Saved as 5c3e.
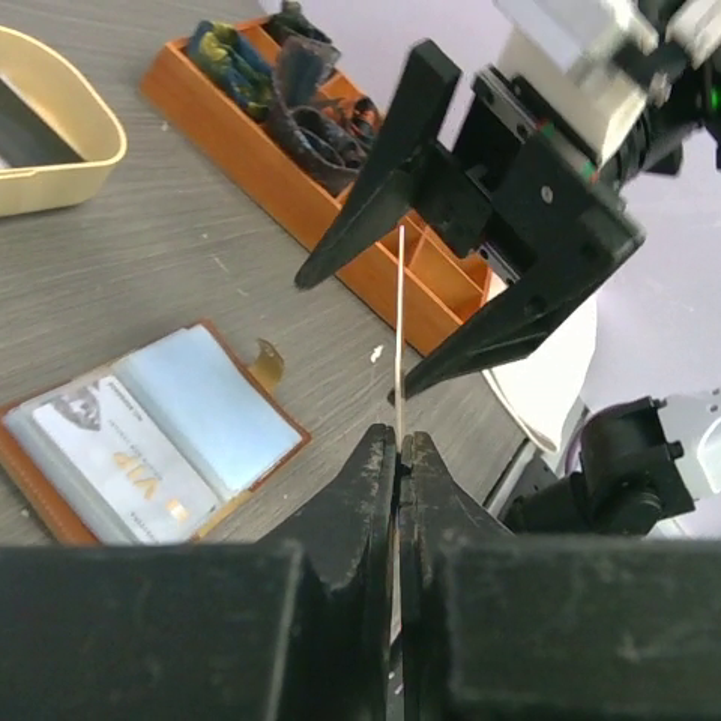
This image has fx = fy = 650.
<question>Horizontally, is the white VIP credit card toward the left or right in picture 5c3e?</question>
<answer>left</answer>
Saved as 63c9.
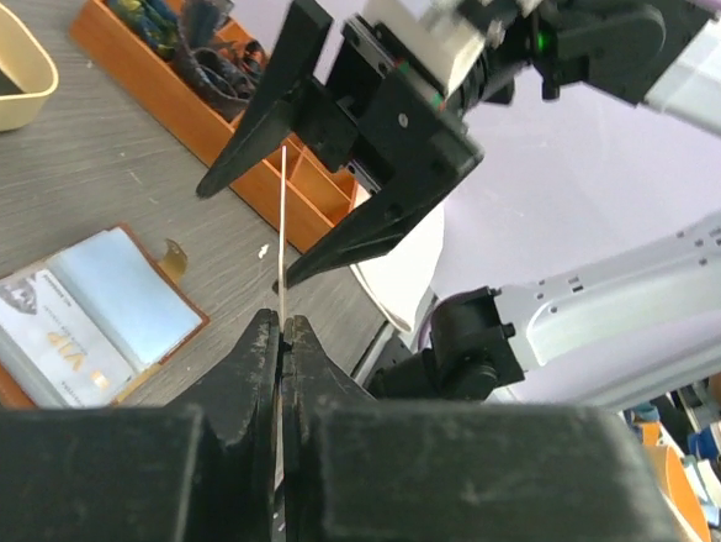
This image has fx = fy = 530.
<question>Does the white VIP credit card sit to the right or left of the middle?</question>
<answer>left</answer>
